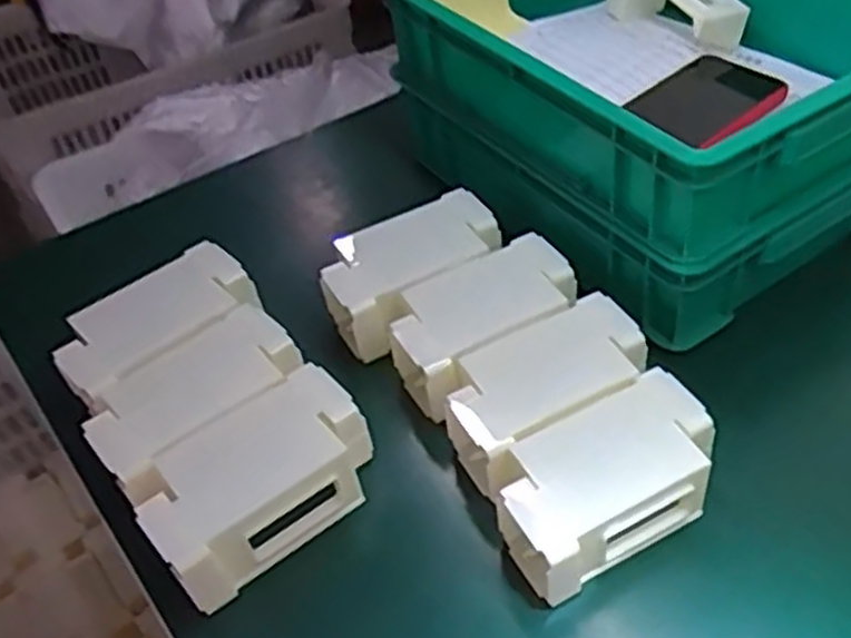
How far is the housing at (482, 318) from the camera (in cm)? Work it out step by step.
Edge pixels: (402, 382), (553, 247)
Actual span ≈ 13.2 cm
Span in the image = √((553 - 402)² + (382 - 247)²) = 203 px
Focal length ≈ 860 px
Depth = focal length · actual span / span in the image = 860 · 13.2 / 203 = 55.9 cm
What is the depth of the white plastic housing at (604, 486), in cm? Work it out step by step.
Edge pixels: (505, 544), (709, 415)
Actual span ≈ 13.6 cm
Span in the image = √((709 - 505)² + (544 - 415)²) = 241 px
Depth = focal length · actual span / span in the image = 860 · 13.6 / 241 = 48.5 cm
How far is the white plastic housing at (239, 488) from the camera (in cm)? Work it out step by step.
Edge pixels: (158, 554), (359, 411)
Actual span ≈ 14.3 cm
Span in the image = √((359 - 158)² + (554 - 411)²) = 247 px
Depth = focal length · actual span / span in the image = 860 · 14.3 / 247 = 49.8 cm
